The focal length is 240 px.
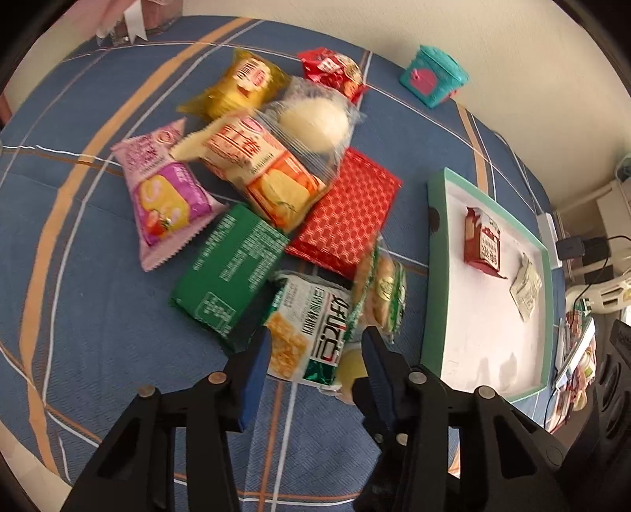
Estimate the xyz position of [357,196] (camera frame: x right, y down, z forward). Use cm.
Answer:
(3.5, -5.9, 18.6)

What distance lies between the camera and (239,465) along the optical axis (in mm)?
123

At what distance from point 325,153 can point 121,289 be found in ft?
0.593

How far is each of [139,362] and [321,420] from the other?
0.132 meters

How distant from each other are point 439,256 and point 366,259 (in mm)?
91

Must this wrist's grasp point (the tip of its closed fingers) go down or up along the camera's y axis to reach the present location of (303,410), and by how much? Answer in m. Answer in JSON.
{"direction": "down", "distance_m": 0.062}

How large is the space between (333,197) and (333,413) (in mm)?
160

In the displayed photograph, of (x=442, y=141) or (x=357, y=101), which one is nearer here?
(x=357, y=101)

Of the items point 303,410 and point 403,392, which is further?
point 303,410

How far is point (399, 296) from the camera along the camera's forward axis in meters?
0.156

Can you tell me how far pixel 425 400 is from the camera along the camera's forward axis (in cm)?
6.2

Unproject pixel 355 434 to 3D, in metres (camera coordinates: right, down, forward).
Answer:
(0.031, 0.125, 0.152)

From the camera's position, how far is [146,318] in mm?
130

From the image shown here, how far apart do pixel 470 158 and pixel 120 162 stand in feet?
1.338

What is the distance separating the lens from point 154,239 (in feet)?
0.401

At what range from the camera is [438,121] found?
0.274 m

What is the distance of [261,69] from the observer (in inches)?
5.86

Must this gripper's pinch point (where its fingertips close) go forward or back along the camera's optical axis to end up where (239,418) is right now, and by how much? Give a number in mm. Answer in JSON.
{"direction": "back", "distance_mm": 68}

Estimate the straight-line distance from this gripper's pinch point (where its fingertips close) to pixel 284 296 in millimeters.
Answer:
27

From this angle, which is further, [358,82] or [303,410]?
[358,82]

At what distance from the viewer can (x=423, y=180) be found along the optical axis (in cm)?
22.8

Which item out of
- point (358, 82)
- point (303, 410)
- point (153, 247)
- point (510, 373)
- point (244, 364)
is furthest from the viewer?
point (510, 373)

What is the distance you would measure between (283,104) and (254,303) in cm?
15.0

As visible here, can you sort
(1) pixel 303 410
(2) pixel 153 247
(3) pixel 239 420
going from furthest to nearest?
(1) pixel 303 410 → (2) pixel 153 247 → (3) pixel 239 420

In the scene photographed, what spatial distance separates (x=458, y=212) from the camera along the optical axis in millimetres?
235

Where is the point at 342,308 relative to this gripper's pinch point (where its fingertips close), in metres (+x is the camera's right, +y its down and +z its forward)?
(0.018, -0.012, 0.014)

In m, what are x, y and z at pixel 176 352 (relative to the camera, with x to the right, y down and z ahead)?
(-0.088, 0.053, 0.132)
